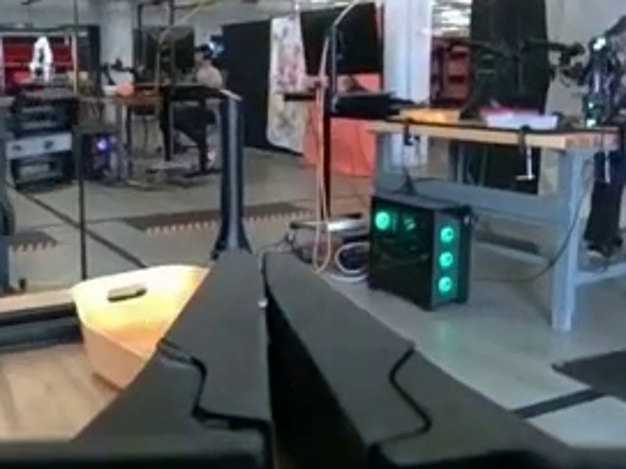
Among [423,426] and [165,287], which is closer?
[423,426]

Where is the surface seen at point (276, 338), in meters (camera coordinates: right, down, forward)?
(-0.005, 0.012, 0.086)

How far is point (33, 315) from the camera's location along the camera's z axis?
77.9 centimetres

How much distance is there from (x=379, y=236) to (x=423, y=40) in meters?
1.346

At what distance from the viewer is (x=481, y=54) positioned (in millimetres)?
4155

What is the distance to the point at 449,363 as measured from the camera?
326.2cm

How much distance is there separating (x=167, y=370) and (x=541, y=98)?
13.510ft

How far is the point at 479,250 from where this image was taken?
473.8 centimetres

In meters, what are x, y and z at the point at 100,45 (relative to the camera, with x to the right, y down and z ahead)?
(-1.551, -1.382, 5.227)

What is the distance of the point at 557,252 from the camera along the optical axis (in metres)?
3.797

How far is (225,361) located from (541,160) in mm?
4055

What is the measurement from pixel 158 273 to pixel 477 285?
12.449 feet

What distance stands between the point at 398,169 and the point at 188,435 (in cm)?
441.3

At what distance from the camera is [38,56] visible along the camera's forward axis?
503.6 centimetres

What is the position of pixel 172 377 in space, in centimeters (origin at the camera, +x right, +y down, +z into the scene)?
(-1.3, 1.3, 6.9)

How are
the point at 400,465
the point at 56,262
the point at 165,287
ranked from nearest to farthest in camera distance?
the point at 400,465 → the point at 165,287 → the point at 56,262

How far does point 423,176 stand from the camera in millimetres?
4434

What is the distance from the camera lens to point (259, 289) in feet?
0.303

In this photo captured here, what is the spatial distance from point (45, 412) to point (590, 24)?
425.8 cm

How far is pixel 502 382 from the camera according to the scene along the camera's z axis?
3.104 meters

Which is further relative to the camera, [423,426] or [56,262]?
[56,262]

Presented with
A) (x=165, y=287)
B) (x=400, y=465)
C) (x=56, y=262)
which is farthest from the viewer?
(x=56, y=262)
